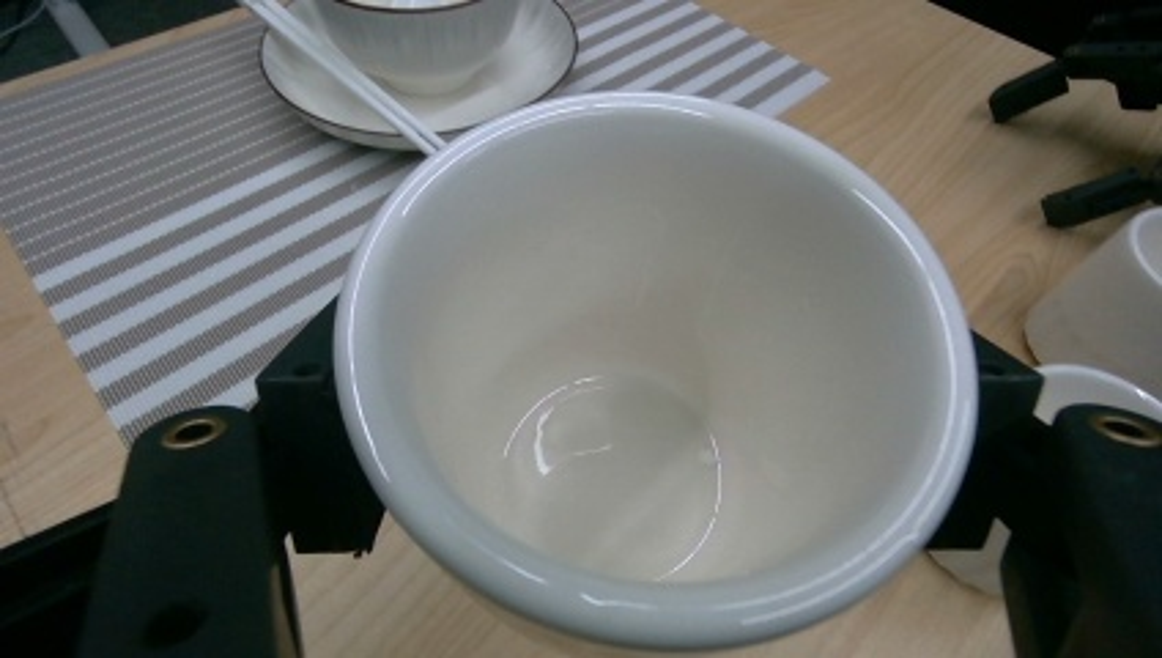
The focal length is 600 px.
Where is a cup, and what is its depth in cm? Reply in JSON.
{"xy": [659, 371], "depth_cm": 12.5}
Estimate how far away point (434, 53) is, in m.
0.303
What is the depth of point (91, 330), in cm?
26.1
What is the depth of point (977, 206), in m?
0.342
